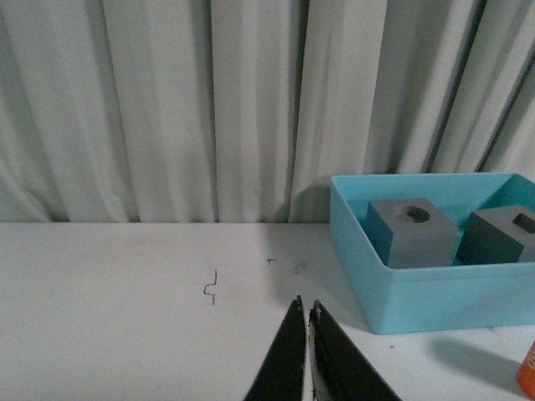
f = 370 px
**Question:** What forward distance along the gripper's pointing direction separates the fingertips from the box at (493, 294)?
**Answer:** 23.5 cm

**Question:** how much do we shift the wrist sideways to center the fingers on the box at (493, 294)
**Answer:** right by 24.5 cm

